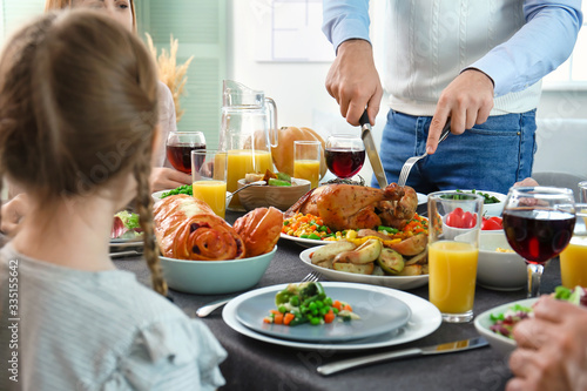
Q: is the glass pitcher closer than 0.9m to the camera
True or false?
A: false
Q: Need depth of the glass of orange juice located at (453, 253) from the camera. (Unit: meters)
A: Looks like 1.23m.
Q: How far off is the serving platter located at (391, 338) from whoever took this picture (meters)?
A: 1.14m.
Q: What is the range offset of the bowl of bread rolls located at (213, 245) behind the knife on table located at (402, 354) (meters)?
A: 0.22m behind.
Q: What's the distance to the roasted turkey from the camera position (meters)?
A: Depth: 1.59m.
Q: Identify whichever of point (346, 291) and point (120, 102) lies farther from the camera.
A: The farther one is point (346, 291).
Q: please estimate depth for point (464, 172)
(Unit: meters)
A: Looks like 2.05m.
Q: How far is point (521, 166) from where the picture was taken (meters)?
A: 2.09m or so.
